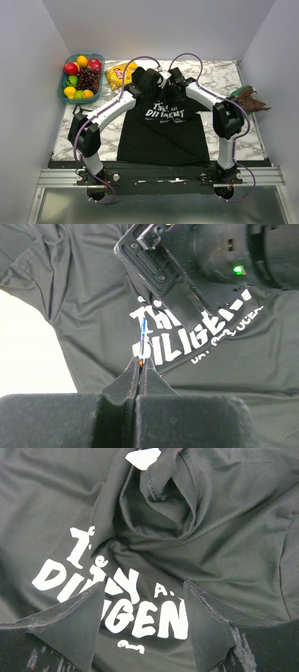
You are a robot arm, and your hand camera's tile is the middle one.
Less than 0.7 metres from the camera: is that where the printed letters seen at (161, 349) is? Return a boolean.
True
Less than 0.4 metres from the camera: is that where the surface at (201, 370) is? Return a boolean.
True
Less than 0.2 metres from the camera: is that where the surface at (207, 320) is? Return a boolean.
False
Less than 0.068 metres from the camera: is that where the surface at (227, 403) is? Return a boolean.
True
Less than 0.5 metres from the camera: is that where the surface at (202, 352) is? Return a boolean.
True
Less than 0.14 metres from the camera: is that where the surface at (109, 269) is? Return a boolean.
False
